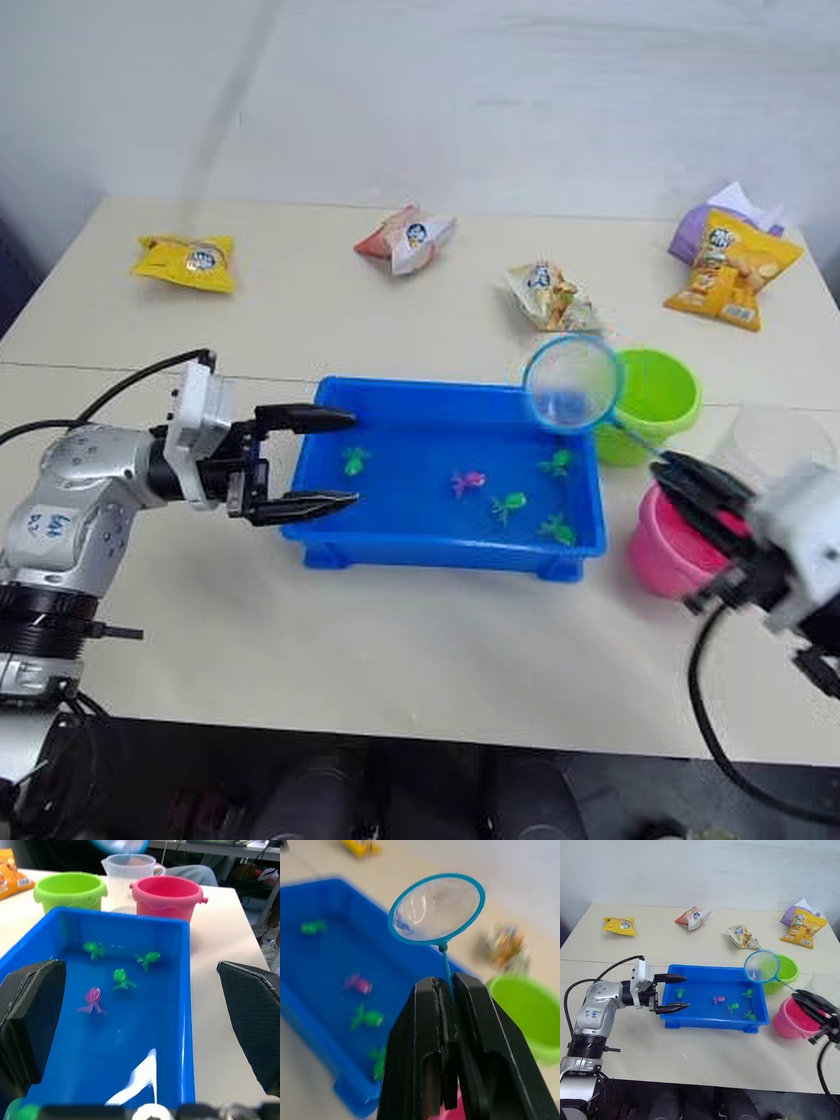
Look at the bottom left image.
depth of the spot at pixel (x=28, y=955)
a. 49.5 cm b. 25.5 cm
b. 25.5 cm
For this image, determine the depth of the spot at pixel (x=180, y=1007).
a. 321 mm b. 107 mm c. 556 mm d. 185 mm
d. 185 mm
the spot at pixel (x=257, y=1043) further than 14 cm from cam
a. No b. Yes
a. No
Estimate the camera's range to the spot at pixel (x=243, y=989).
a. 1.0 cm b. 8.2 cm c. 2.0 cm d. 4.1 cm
b. 8.2 cm
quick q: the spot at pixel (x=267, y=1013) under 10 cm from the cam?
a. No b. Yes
b. Yes
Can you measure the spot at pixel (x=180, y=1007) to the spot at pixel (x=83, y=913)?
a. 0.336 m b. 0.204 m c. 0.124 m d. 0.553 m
b. 0.204 m
